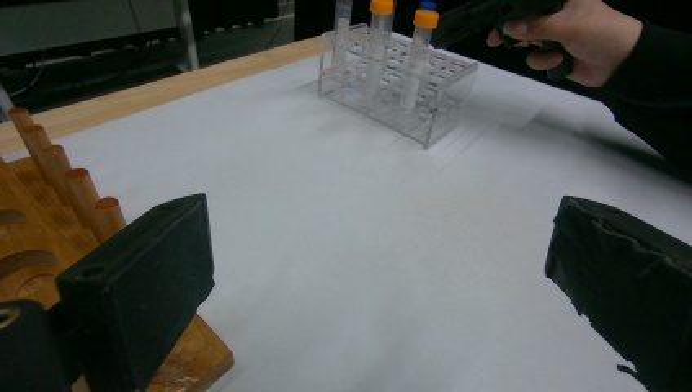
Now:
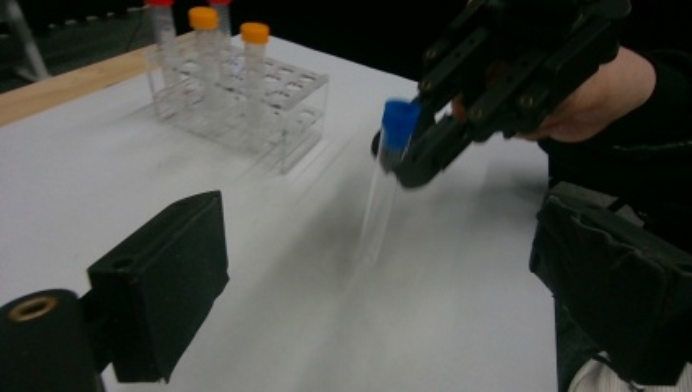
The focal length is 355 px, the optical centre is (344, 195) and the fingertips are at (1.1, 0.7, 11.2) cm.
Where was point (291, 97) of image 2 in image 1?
[446, 78]
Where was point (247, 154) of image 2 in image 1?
[395, 128]
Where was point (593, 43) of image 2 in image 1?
out of view
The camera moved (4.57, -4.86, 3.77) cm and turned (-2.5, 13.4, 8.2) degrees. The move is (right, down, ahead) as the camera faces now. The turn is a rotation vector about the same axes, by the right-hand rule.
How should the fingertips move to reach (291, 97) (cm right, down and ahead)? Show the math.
Same point in image 1: (446, 78)
Lens distortion: small
Without the rotation = (446, 78) rotated by (2.5, -13.4, -8.2) degrees = (343, 57)
Disparity in x = 343 − 291 = 52 px
Pixels from centre = 343 − 344 = -1 px
Depth = (focal length × move right − pixels from centre × move ahead) / disparity = (355 × 4.57 − (-1) × 3.77) / 52 = (1622.35 − (-3.77)) / 52 = 1626.12 / 52 = 31.3 cm
Right of the camera = (x − centre x) × depth / focal length = (291 − 344) × 31.3 / 355 = -4.7 cm
Down from the camera = (y − centre y) × depth / focal length = (97 − 195) × 31.3 / 355 = -8.6 cm
From the fingertips = (right, down, depth) − fingertips = (-4.7, -8.6, 31.3) − (1.1, 0.7, 11.2) = (-5.8, -9.3, 20.1) cm
Between the fingers? no
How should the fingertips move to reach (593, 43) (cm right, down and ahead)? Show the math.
Same point in image 1: out of view, so can't triangulate
Depth ≈ 16.1 cm
Right of the camera ≈ 11.4 cm
Down from the camera ≈ -7.0 cm
From the fingertips = (right, down, depth) − fingertips = (11.4, -7.0, 16.1) − (1.1, 0.7, 11.2) = (10.3, -7.7, 4.9) cm
Between the fingers? no
